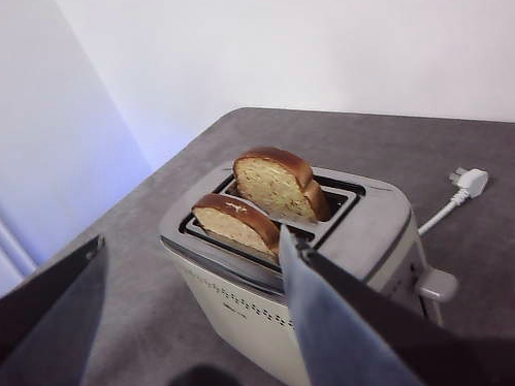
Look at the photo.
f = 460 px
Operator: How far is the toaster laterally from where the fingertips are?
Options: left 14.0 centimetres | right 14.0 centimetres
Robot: right 14.0 centimetres
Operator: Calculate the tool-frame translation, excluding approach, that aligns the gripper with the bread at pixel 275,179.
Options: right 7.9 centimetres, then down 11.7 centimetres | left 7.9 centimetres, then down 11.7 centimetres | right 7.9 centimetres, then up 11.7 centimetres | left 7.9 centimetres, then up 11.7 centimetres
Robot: right 7.9 centimetres, then down 11.7 centimetres
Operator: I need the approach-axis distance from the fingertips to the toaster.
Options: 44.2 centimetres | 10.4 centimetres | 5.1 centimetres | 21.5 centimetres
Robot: 21.5 centimetres
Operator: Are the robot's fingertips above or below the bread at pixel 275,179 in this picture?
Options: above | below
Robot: below
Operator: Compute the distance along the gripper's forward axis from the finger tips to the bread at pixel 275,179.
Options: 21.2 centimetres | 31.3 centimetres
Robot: 31.3 centimetres
